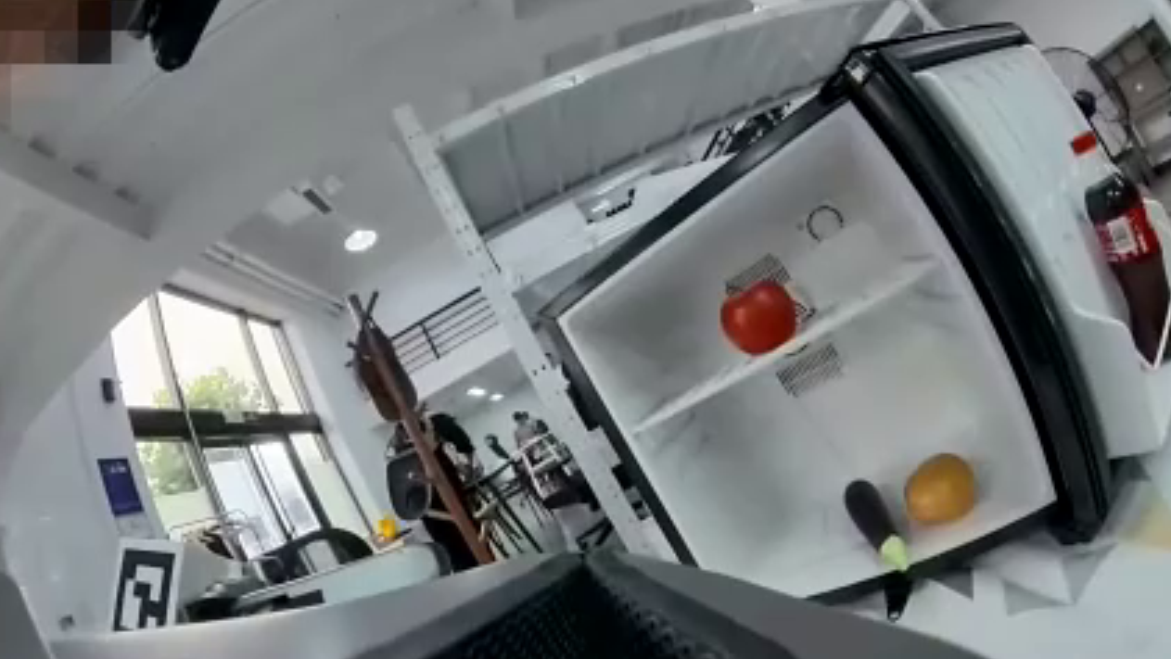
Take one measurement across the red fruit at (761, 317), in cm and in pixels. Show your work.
Real span ≈ 7.4 cm
Edges: (726, 336), (791, 303)
Span in pixels = sqrt((791 - 726)^2 + (336 - 303)^2) = 73 px
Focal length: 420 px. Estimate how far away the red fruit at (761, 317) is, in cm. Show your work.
Depth = focal length * real span / span in pixels = 420 * 7.4 / 73 = 42.6 cm
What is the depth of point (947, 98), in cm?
24.6
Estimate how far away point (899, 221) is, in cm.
34.2
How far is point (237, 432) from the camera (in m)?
3.86
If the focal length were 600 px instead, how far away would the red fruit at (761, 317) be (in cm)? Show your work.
Depth = focal length * real span / span in pixels = 600 * 7.4 / 73 = 60.8 cm
